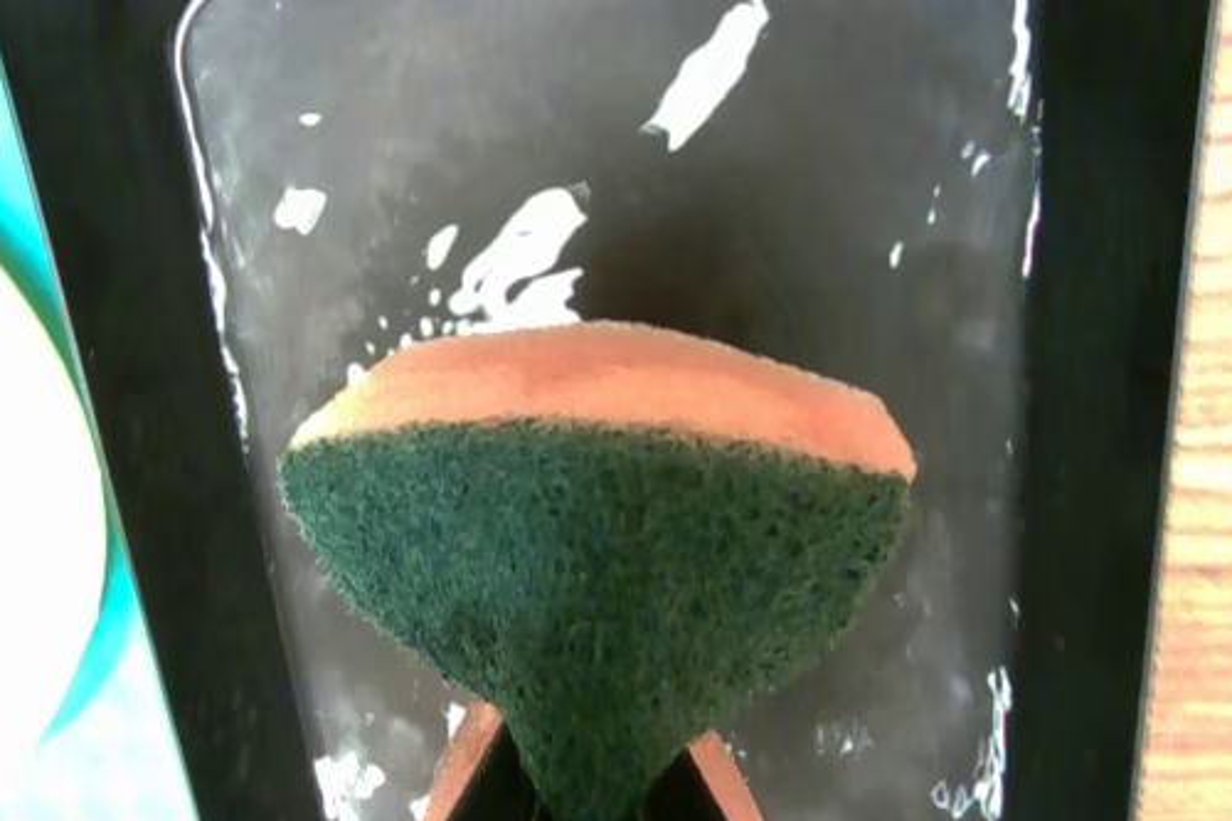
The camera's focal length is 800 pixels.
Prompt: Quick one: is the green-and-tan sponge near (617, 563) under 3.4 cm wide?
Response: No.

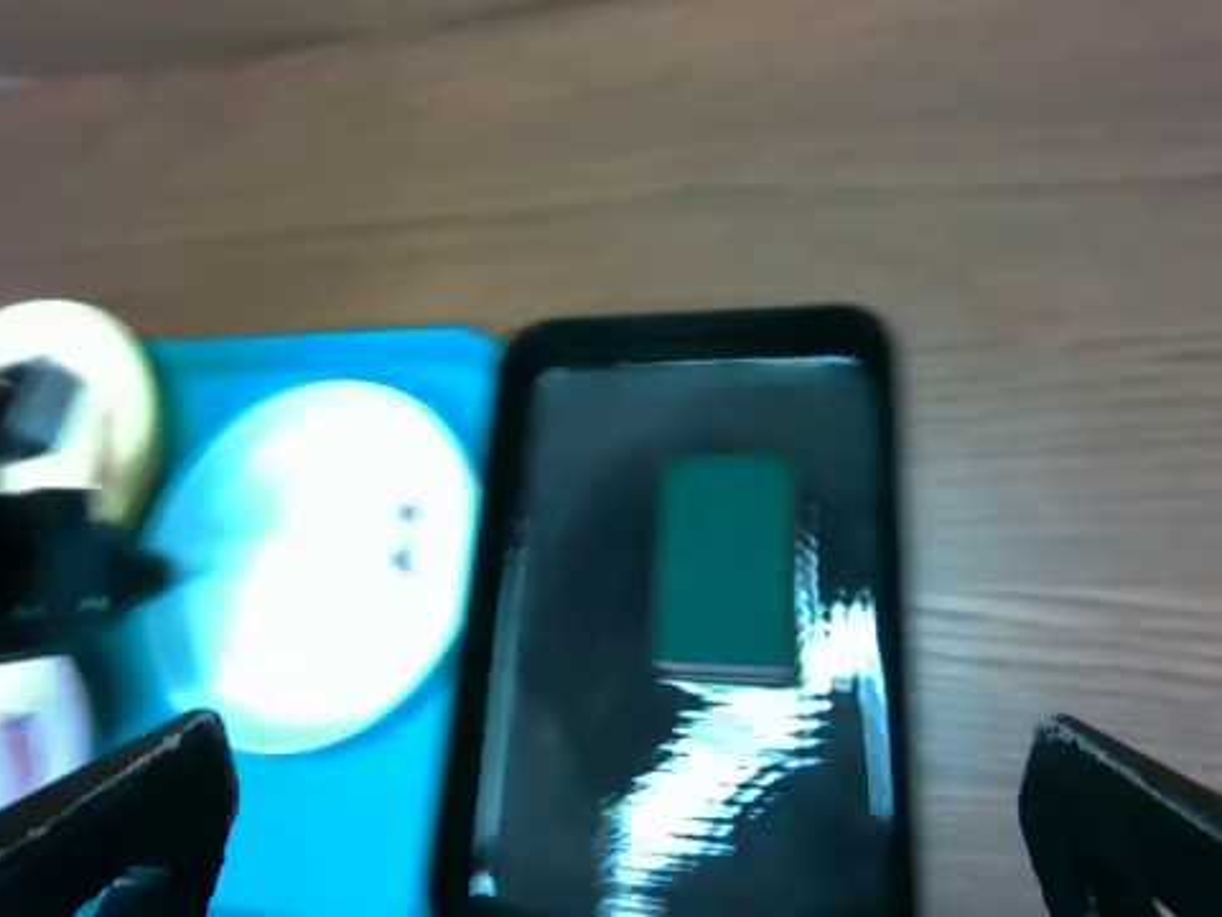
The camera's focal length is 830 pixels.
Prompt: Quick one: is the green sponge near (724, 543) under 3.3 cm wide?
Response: No.

